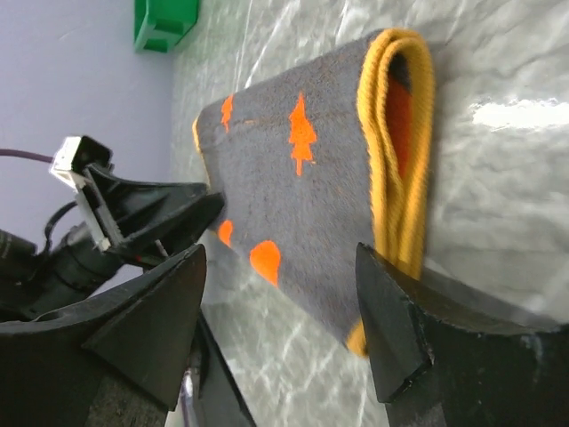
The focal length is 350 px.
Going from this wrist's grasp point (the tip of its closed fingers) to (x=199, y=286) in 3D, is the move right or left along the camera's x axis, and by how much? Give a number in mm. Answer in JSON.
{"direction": "left", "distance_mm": 31}

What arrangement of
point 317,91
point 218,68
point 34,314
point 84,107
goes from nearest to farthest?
point 317,91
point 34,314
point 218,68
point 84,107

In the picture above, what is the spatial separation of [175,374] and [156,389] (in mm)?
16

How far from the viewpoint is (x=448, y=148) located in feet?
0.396

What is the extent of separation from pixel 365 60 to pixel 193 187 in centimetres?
21.3

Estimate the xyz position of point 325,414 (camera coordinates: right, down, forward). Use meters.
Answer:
(0.019, 0.110, 0.188)

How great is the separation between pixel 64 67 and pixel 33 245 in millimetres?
419

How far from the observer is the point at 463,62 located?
0.115 m

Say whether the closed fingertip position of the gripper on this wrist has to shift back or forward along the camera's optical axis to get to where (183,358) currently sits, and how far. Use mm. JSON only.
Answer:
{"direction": "back", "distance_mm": 30}

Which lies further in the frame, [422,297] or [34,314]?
[34,314]

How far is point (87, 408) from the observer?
68 mm

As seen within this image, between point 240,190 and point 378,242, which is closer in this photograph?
point 378,242

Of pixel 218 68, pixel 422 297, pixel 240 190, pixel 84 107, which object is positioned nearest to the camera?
pixel 422 297

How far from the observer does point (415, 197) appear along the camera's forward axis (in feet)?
0.403

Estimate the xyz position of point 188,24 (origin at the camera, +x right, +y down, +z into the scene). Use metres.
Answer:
(-0.134, -0.244, 0.453)

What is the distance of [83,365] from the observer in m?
0.063

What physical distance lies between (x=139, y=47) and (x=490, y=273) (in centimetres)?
63.0

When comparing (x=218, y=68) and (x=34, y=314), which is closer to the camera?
(x=34, y=314)

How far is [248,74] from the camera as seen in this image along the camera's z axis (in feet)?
0.950

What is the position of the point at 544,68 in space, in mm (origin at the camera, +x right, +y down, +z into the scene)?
(69, -39, 94)

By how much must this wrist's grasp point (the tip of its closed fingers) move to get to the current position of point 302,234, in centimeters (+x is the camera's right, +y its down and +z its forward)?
(1.2, -0.6, 4.1)

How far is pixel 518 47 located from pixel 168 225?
264 millimetres

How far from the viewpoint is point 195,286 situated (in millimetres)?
132

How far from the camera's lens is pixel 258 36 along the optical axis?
0.271 metres

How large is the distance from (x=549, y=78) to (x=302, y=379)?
0.192 metres

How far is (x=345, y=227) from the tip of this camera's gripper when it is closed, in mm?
34

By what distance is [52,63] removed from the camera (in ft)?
1.905
